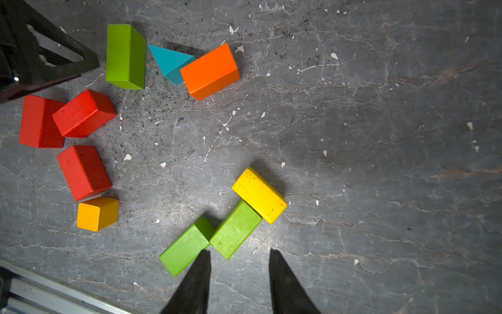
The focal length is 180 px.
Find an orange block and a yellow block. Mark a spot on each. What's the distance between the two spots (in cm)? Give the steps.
Orange block: at (211, 72), depth ≈ 19.1 cm
Yellow block: at (253, 189), depth ≈ 19.3 cm
Offset in the image plane ≈ 12.7 cm
Depth offset = 19.3 - 19.1 = 0.2 cm
Straight-line distance = √(offset in the image plane² + depth offset²) = √(12.7² + 0.2²) = 12.7 cm
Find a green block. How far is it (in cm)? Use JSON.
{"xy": [126, 46], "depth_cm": 20.1}
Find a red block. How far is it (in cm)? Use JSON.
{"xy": [84, 115], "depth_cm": 21.2}
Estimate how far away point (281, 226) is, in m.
0.22
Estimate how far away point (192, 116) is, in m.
0.23
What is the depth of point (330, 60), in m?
0.20
